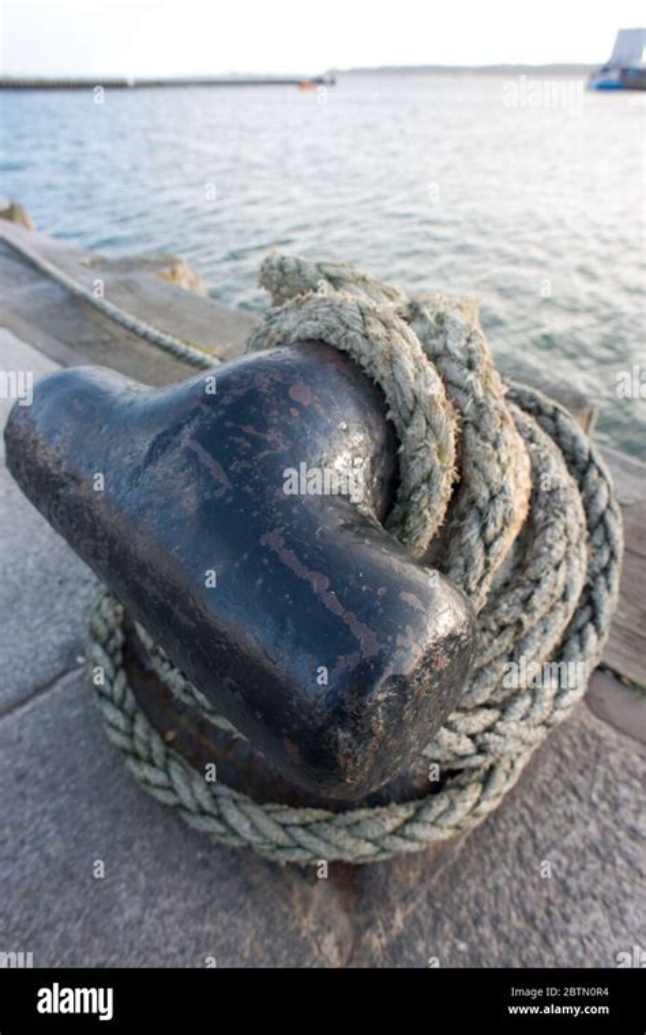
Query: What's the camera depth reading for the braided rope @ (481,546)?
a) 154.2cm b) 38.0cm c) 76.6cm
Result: c
